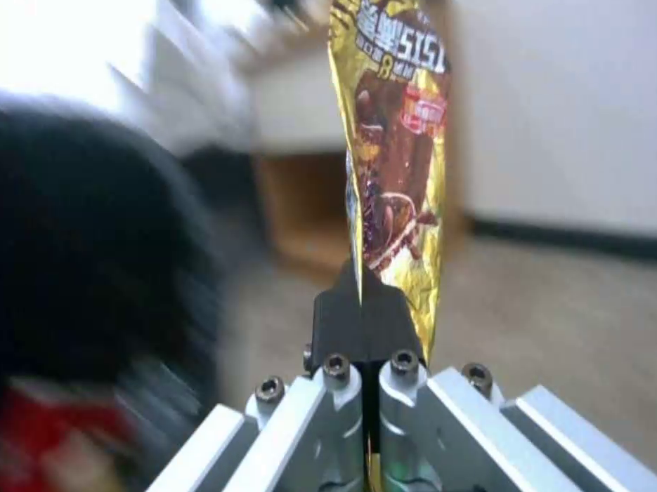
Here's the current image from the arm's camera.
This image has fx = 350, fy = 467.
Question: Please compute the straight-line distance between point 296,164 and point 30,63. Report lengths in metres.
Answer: 0.563

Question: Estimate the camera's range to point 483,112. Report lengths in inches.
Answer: 30.4

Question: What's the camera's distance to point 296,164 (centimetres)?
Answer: 95.2

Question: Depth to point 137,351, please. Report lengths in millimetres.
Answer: 292

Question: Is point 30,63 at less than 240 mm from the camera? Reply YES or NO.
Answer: NO

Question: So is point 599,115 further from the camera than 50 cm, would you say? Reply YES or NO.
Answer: YES

